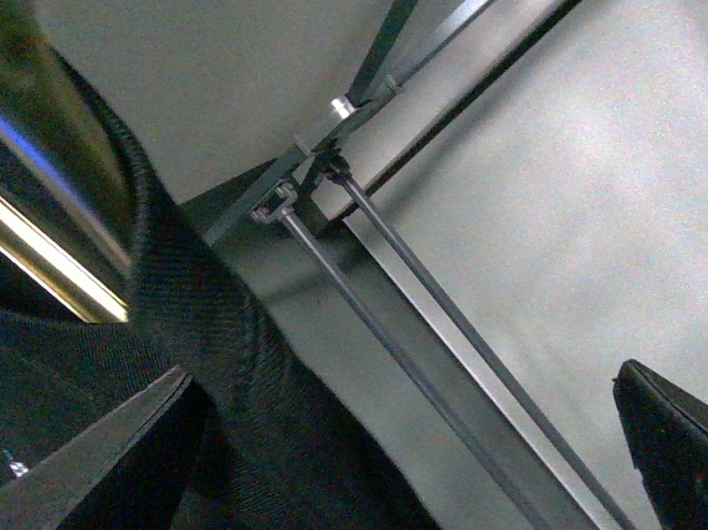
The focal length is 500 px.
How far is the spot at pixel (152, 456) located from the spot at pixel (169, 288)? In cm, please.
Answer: 2.5
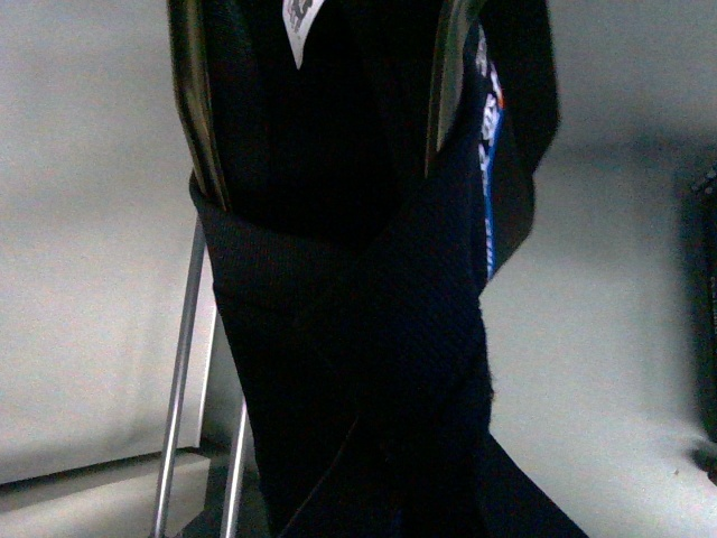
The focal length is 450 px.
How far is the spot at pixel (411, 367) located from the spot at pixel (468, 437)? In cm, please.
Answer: 1.4
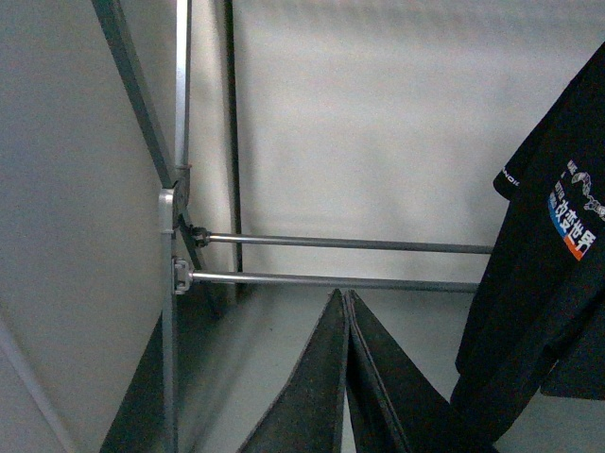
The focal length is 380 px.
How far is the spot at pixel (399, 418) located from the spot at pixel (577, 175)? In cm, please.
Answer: 62.4
